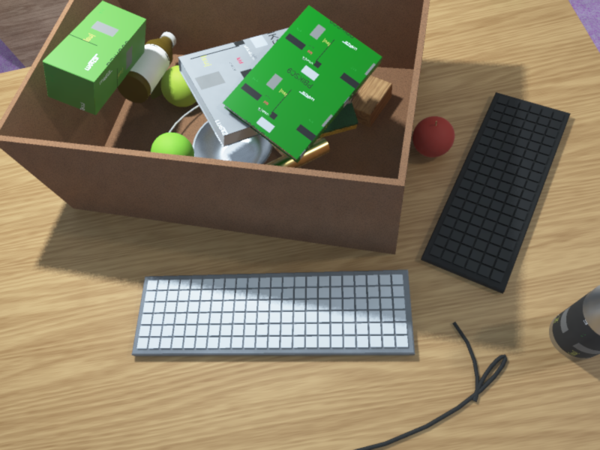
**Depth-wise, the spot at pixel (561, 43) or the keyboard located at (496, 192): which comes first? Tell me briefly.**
The keyboard located at (496, 192) is the nearer one.

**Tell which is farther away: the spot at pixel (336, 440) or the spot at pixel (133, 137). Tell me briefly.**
The spot at pixel (133, 137), it's more distant.

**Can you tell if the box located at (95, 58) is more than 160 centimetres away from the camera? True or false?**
False.

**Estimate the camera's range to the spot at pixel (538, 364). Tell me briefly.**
It's roughly 66.6 centimetres from the lens.

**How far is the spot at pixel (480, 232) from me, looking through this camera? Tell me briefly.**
About 74.4 centimetres from the camera.

